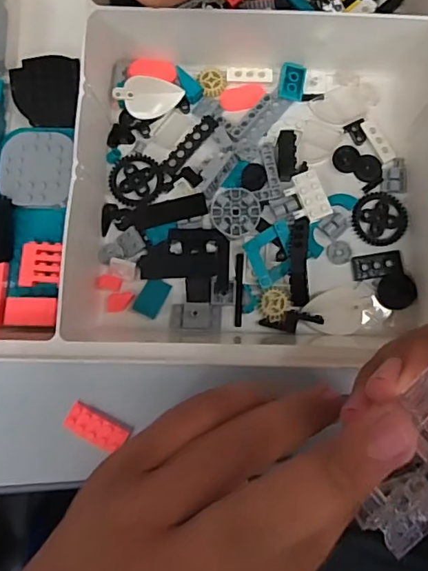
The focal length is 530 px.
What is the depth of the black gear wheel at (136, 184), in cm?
35.3
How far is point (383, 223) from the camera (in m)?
0.351
